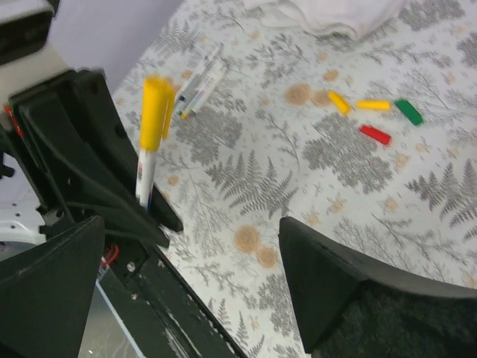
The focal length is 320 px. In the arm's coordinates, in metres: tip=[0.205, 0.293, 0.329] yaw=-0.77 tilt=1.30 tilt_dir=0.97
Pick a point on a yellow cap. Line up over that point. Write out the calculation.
Yellow cap: at (158, 100)
Spot straight below the gripper: (322, 275)
Error right in the image: about -0.001 m
Error up in the image: about 0.050 m
Image right, in the arm's axes = (cos(yaw), sin(yaw)) = (cos(-0.77), sin(-0.77)) = (0.718, -0.696)
Image up, in the arm's axes = (-sin(yaw), cos(yaw)) = (0.696, 0.718)
Move = error right * image right + error up * image up = -0.001 * (0.718, -0.696) + 0.050 * (0.696, 0.718) = (0.034, 0.037) m
Goal = tip + move = (0.205, 0.293) + (0.034, 0.037) = (0.239, 0.330) m
Distance to move = sqrt(0.034^2 + 0.037^2) = 0.050 m
Lined up to begin with (within 0.02 m)? 0.050 >= 0.02, so no
